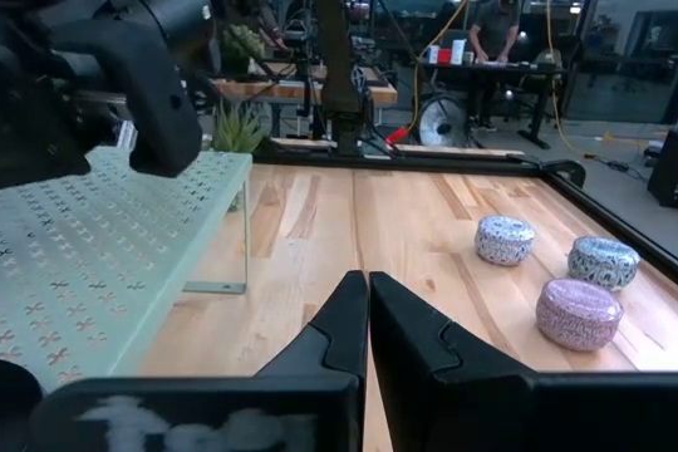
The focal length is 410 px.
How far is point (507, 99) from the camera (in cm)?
457.4
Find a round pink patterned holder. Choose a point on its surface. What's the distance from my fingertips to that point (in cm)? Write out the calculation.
Where the fingertips would meet: pixel (374, 293), depth ≈ 10.9 cm
Round pink patterned holder: pixel (579, 309), depth ≈ 33.0 cm
Ahead = object depth - fingertip depth = 33.0 - 10.9 = 22.1 cm
Right of the fingertips ≈ 18.8 cm
Down from the fingertips ≈ 5.1 cm
Distance = √(ahead² + right² + down²) = √(22.1² + 18.8² + 5.1²) = 29.5 cm
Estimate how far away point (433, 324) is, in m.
0.075
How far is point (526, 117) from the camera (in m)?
4.676
